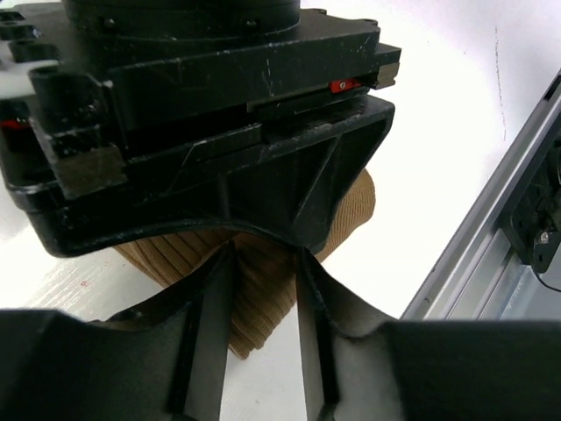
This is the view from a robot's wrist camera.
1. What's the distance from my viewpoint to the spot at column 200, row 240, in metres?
0.164m
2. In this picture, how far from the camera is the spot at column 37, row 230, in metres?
0.061m
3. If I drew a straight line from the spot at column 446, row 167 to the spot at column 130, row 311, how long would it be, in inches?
9.9in
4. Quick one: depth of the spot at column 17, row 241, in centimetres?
14.0cm
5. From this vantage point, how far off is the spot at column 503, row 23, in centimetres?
30.7cm
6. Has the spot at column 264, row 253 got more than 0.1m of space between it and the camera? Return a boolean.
true
